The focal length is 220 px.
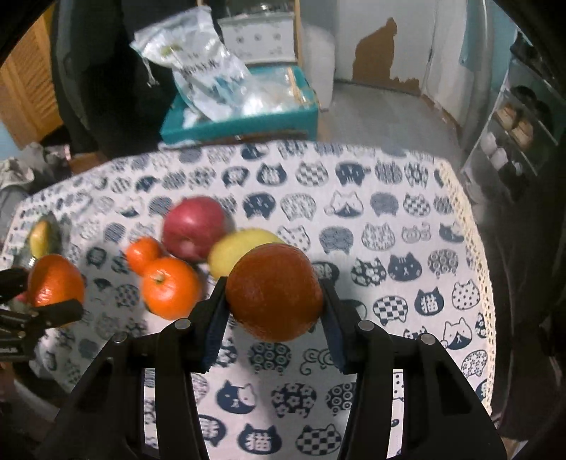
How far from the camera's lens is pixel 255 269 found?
92 mm

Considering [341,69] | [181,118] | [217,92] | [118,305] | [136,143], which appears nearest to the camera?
[118,305]

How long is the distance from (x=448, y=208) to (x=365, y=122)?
924mm

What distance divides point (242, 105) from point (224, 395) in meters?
0.52

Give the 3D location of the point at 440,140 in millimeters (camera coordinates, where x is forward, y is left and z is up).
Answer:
(885, -937, 497)

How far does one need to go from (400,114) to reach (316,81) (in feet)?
1.85

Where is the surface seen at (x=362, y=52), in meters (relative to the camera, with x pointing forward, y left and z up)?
(1.003, -0.585, 1.169)

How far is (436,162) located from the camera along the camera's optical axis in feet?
0.83

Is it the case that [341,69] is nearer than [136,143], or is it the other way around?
[136,143]

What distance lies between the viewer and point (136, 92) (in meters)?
0.46

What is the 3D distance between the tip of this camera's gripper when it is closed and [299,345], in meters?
0.10

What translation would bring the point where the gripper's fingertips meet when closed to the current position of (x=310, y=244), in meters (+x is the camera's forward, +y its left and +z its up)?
(0.118, -0.041, 0.019)

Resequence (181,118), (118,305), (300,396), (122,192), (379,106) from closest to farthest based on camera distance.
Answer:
(300,396), (118,305), (122,192), (181,118), (379,106)

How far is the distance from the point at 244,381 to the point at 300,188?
231 mm

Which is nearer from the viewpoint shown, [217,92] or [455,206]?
[455,206]

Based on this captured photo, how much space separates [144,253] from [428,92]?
188.0 centimetres

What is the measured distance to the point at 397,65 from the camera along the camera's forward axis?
1.02 meters

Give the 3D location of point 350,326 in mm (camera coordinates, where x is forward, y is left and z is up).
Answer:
(76, -30, -38)

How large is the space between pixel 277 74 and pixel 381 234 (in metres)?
0.36

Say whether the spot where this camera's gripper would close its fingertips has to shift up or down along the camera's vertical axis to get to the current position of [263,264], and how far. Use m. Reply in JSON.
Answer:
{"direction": "up", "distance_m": 0.021}

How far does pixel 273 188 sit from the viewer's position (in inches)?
10.98

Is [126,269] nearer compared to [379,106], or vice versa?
[126,269]

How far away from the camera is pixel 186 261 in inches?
8.70

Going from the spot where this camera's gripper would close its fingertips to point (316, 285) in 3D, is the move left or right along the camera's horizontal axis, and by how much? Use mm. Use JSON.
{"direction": "right", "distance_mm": 18}

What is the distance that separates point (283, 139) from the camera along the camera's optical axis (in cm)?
44.9

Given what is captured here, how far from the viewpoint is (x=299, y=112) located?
0.40m

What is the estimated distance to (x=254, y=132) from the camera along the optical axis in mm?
429
